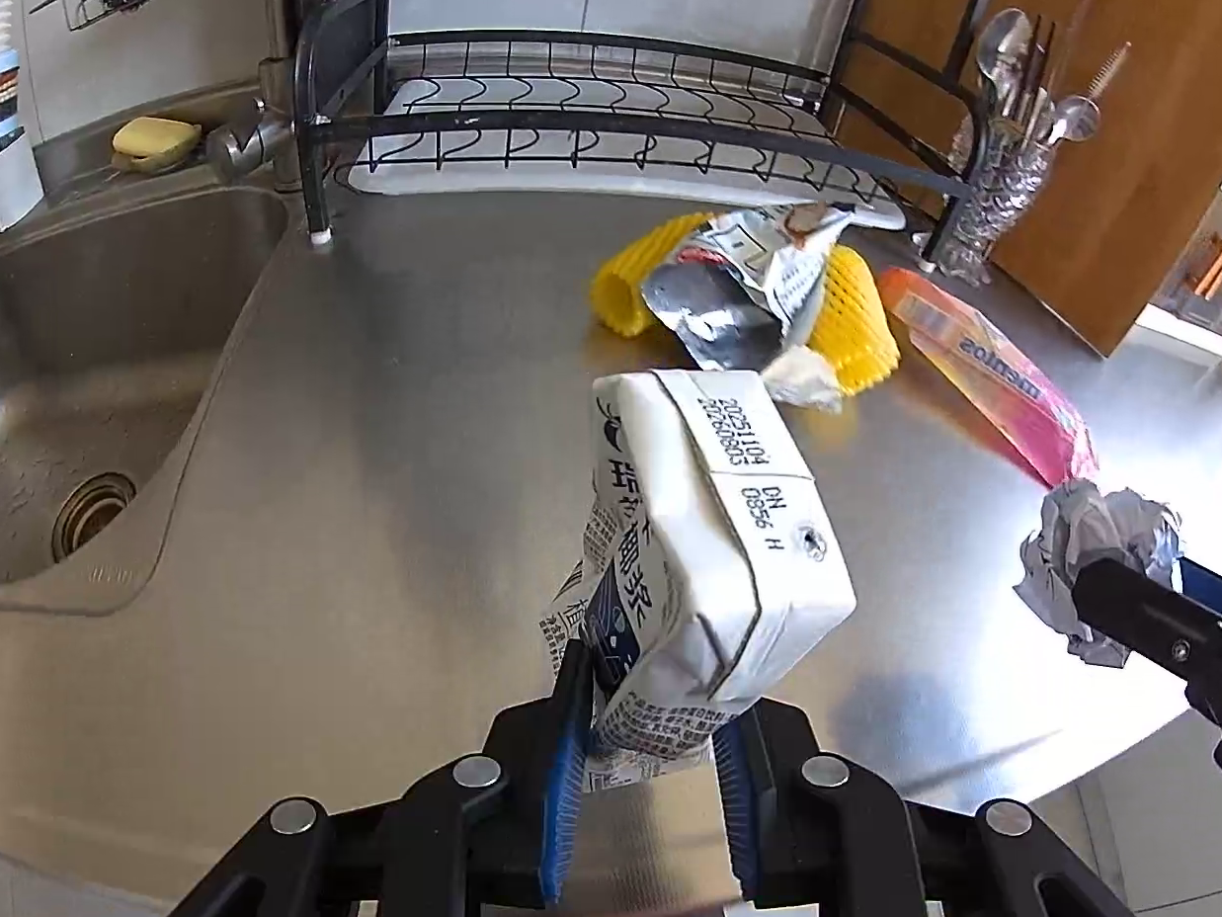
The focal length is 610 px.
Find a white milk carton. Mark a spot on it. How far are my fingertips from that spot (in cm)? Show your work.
Where the fingertips would meet: pixel (651, 662), depth ≈ 13.1 cm
White milk carton: pixel (709, 578), depth ≈ 7.4 cm
Forward = object depth - fingertip depth = 7.4 - 13.1 = -5.7 cm
Right of the fingertips ≈ 0.7 cm
Down from the fingertips ≈ -2.6 cm
Total distance = √(forward² + right² + down²) = √((-5.7)² + 0.7² + (-2.6)²) = 6.3 cm
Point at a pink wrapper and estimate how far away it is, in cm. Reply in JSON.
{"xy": [1006, 386], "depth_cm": 28.5}
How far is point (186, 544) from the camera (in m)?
0.176
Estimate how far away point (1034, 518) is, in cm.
26.1
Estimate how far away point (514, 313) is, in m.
0.275
